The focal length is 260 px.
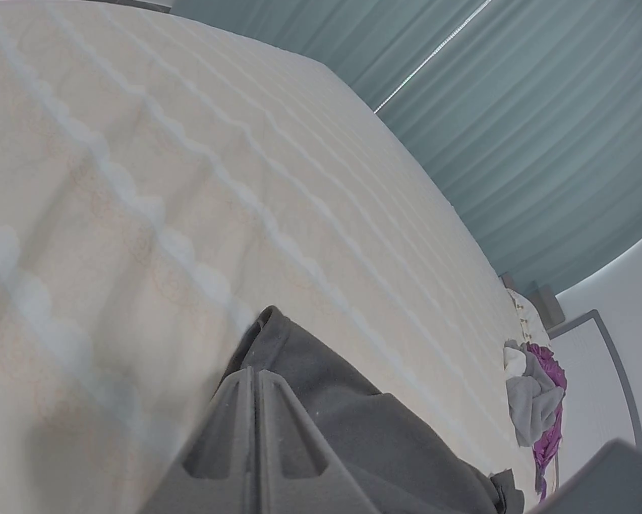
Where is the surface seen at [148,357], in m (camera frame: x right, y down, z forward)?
(-0.076, 0.047, 0.097)

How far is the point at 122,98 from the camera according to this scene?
5.89 inches

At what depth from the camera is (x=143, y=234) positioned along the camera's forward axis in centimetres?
12.0

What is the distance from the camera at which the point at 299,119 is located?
0.387m

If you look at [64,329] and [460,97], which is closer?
[64,329]

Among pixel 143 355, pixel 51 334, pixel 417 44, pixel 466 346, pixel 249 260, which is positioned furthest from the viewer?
pixel 417 44

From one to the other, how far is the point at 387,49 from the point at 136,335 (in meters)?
1.719

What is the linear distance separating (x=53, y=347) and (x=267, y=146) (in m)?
0.261

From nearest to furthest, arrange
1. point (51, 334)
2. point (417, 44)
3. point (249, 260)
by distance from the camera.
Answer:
1. point (51, 334)
2. point (249, 260)
3. point (417, 44)

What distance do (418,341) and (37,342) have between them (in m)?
0.327

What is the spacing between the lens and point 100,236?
100 mm

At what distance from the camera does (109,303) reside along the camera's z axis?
0.092m

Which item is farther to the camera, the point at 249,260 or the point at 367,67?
the point at 367,67

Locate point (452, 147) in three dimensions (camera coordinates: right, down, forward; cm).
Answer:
(77.9, -60.5, 140.6)

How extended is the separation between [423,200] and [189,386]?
0.740 metres

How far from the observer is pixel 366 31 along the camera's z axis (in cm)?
121.3

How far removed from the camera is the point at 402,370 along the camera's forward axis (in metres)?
0.245

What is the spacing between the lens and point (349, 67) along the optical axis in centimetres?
133.6

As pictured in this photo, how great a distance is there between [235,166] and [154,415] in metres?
0.191

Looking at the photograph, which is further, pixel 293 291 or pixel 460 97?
pixel 460 97

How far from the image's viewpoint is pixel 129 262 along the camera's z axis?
10.8cm

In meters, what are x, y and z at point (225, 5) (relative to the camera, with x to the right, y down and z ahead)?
(-0.570, -1.809, 1.304)

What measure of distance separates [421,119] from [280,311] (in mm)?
1584
